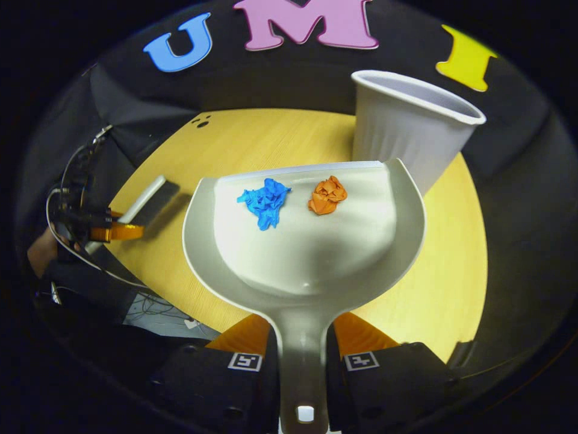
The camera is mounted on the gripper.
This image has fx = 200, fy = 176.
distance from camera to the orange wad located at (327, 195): 16.5 cm
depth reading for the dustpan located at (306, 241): 15.4 cm
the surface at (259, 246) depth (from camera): 15.6 cm
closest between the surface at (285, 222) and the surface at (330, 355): The surface at (330, 355)
